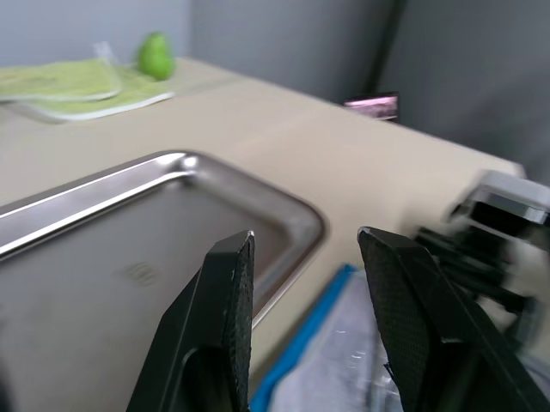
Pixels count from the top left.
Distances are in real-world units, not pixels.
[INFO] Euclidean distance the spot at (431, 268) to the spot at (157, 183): 13 in
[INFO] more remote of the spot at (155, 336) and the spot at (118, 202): the spot at (118, 202)
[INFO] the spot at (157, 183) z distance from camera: 14 in
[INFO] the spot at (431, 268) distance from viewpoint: 3 in
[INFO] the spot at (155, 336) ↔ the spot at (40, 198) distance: 11 in
